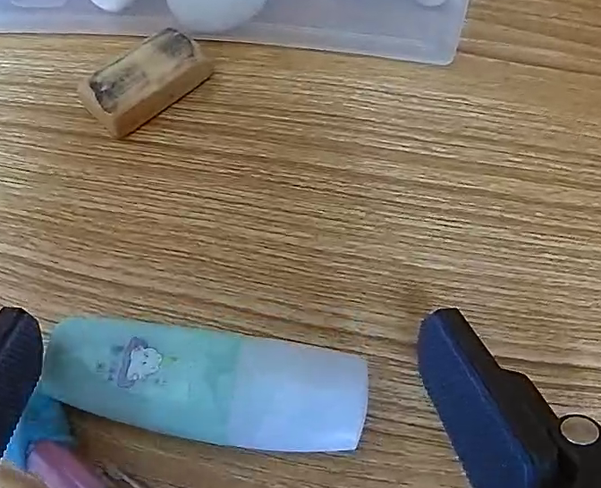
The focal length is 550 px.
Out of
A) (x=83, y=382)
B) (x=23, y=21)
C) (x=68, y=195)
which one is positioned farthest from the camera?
(x=23, y=21)

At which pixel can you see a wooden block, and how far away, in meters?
[146,82], 0.159 meters

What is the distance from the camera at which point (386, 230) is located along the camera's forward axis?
0.143 m

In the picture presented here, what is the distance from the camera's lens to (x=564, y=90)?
6.55 inches

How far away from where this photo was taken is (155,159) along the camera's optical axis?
157 millimetres

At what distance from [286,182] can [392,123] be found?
3.8 centimetres

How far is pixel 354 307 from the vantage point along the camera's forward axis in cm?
13.3

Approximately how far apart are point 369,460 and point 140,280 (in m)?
0.072

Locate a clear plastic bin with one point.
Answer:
(148, 11)

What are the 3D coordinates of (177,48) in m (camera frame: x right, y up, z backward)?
(-0.039, 0.063, -0.166)

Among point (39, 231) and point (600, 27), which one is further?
point (600, 27)

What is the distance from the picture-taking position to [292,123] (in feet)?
0.533

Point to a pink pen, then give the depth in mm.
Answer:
[59,466], 104 mm

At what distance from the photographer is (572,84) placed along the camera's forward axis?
0.168m

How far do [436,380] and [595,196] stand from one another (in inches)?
3.24

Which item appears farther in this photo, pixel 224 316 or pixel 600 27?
pixel 600 27

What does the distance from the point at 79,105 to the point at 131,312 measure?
0.080 m

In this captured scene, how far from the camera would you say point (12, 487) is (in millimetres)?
109

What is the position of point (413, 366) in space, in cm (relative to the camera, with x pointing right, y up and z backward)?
(2.7, -2.9, -12.5)

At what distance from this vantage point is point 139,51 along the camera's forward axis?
0.166 metres
